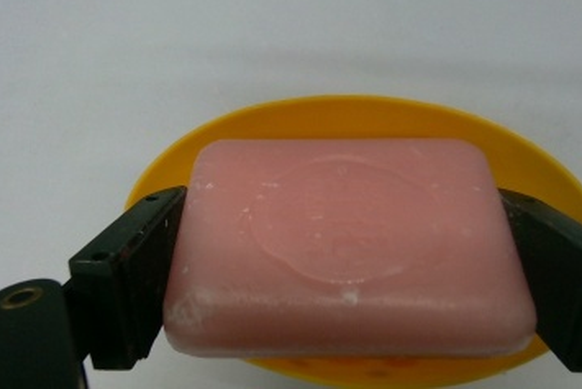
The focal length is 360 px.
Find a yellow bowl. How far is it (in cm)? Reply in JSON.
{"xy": [320, 117], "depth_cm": 10.6}
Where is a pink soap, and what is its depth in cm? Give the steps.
Position in the image: (346, 258)
Endpoints: (176, 248), (515, 248)
Size in pixels = 515 - 176 = 339 px
Real size ≈ 7.2 cm
Depth = focal length × real size / size in pixels = 360 × 7.2 / 339 = 7.6 cm
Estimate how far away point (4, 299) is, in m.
0.061
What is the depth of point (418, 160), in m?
0.083
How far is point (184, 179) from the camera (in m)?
0.101
